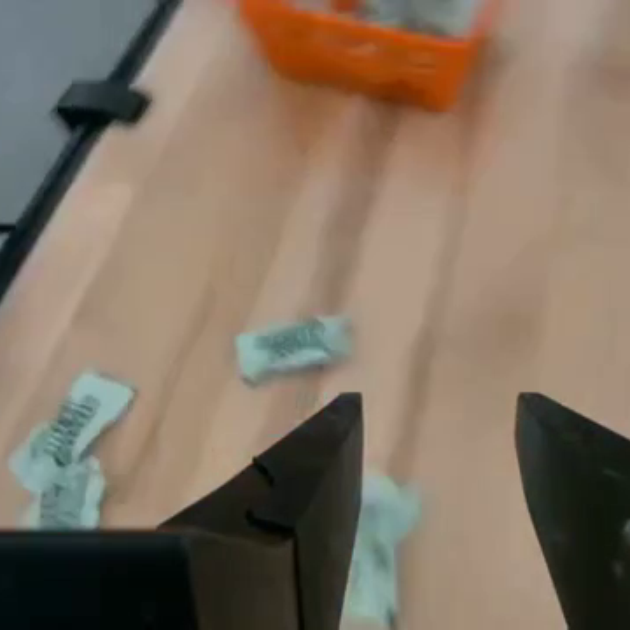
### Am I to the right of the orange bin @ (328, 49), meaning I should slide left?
Yep.

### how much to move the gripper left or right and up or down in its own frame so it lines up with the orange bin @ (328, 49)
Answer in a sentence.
It's 4 cm to the left and 9 cm up in the gripper's frame.

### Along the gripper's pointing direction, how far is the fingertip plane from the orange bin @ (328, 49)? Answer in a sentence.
The fingertips would come level with the orange bin @ (328, 49) after a forward move of 27 cm.

